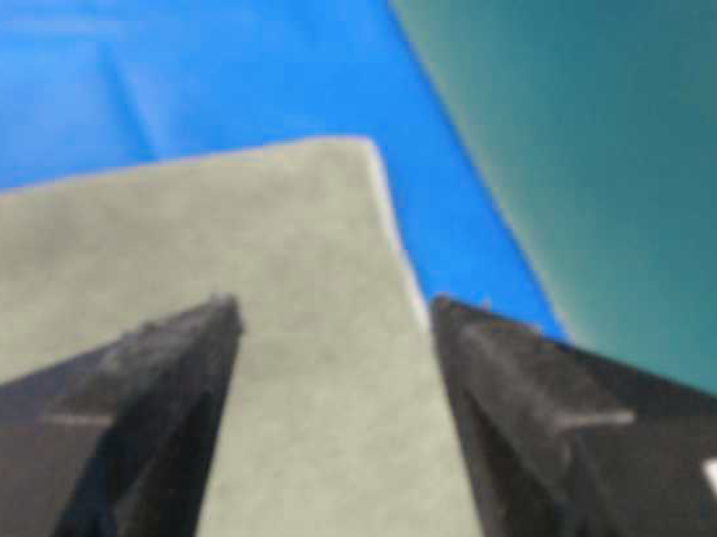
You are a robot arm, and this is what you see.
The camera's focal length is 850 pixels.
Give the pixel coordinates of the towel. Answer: (296, 246)
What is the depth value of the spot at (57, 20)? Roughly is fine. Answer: 17 inches.
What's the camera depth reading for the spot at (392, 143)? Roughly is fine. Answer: Roughly 17 inches.
